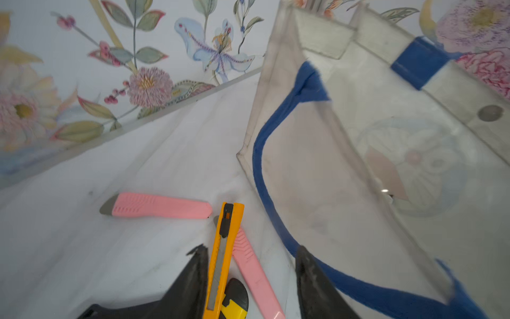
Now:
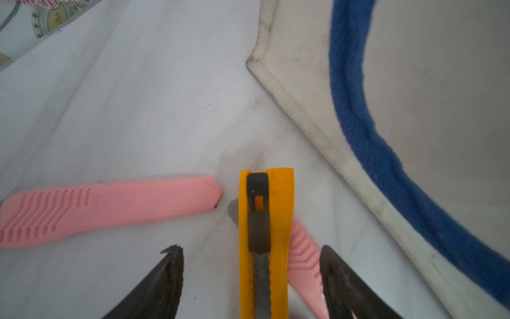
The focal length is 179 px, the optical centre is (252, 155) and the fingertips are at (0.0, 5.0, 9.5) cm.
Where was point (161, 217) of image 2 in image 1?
[183, 217]
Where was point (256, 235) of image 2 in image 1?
[223, 229]
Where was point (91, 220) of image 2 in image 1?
[153, 211]
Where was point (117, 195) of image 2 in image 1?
[167, 202]
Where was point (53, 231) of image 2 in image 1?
[137, 211]
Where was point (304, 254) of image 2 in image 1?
[242, 244]
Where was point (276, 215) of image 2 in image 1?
[233, 222]
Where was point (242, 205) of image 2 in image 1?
[220, 215]
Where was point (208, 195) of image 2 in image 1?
[206, 211]
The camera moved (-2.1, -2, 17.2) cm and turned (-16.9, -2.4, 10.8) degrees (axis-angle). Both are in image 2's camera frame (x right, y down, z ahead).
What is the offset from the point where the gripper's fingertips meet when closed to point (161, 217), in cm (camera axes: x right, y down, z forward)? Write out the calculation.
In image 1: (183, 217)
Lens distortion: small, but non-square pixels can throw off triangulation
Estimated depth ≈ 12.5 cm
Right of the camera ≈ -6.4 cm
Down from the camera ≈ 4.1 cm
From the fingertips = (right, down, depth) - fingertips = (-6.4, 4.1, 12.5) - (0.0, 5.0, 9.5) = (-6.4, -0.9, 3.0) cm
Is that point where the fingertips would close? no
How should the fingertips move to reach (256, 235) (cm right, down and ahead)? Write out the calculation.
In image 1: (223, 229)
Lens distortion: small, but non-square pixels can throw off triangulation
Estimated depth ≈ 10.4 cm
Right of the camera ≈ 0.2 cm
Down from the camera ≈ 4.3 cm
From the fingertips = (right, down, depth) - fingertips = (0.2, 4.3, 10.4) - (0.0, 5.0, 9.5) = (0.2, -0.7, 0.9) cm
Is that point where the fingertips would close? maybe
